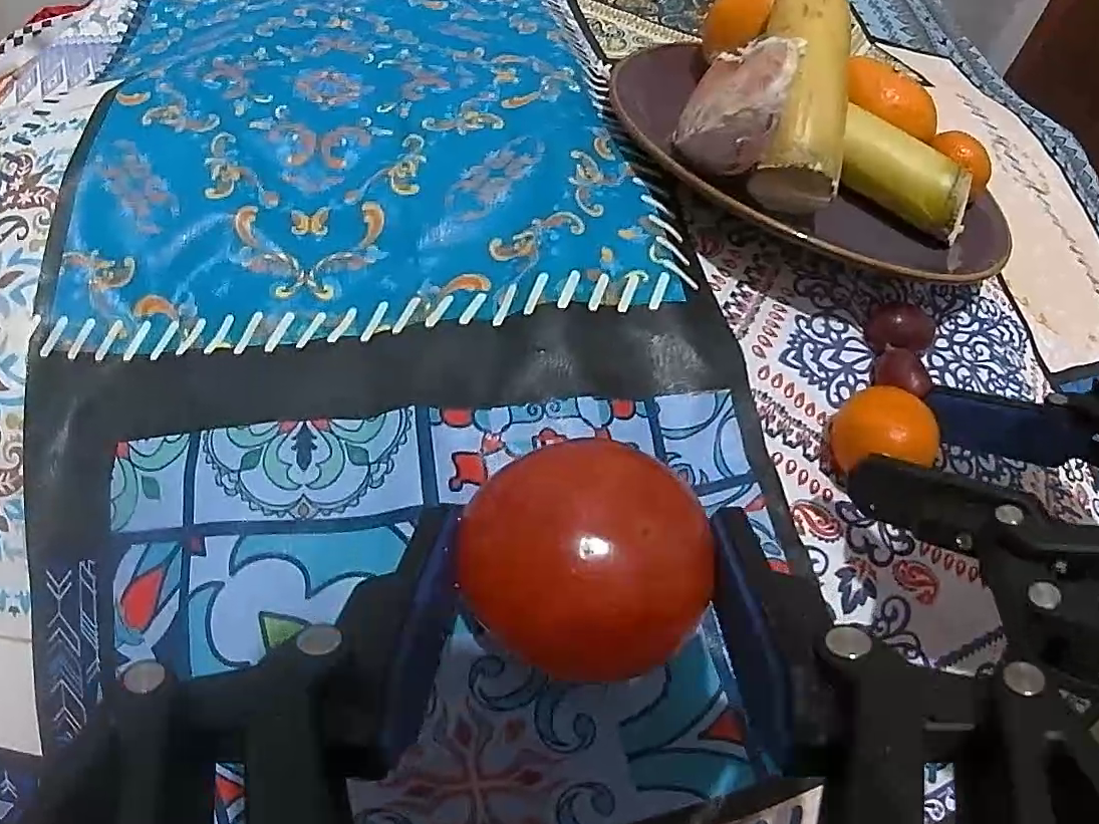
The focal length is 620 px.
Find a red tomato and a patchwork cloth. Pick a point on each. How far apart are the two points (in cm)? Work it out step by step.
Red tomato: at (582, 550), depth: about 9.8 cm
Patchwork cloth: at (303, 233), depth: about 18.5 cm
Gap across the image: about 11.9 cm
Depth gap = 18.5 - 9.8 = 8.7 cm
Total distance = sqrt(gap across the image^2 + depth gap^2) = sqrt(11.9^2 + 8.7^2) = 14.7 cm
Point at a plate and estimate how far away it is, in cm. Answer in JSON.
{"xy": [648, 87], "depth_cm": 25.3}
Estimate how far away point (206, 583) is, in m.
0.124
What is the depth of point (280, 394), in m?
0.157
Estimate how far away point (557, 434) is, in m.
0.166
